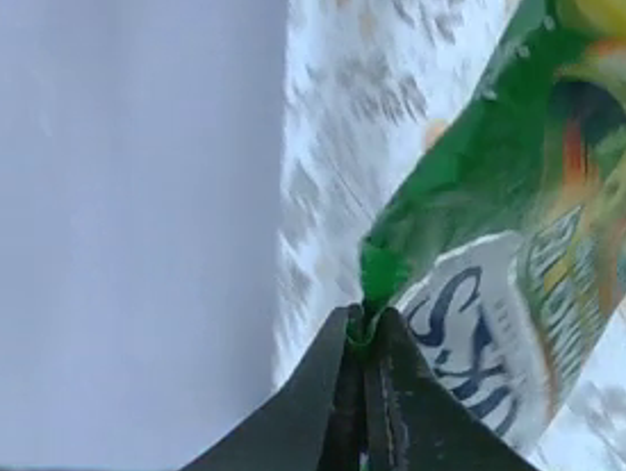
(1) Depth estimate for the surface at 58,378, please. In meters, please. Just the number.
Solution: 0.63
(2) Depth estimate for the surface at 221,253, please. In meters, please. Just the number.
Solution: 0.66
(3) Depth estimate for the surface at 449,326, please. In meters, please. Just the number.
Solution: 0.16
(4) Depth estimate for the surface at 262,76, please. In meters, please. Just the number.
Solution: 0.64
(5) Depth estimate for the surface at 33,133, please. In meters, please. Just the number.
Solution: 0.60
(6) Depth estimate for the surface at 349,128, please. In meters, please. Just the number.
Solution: 0.51
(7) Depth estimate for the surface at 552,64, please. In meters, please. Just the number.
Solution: 0.16
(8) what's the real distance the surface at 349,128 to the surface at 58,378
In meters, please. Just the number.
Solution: 0.28
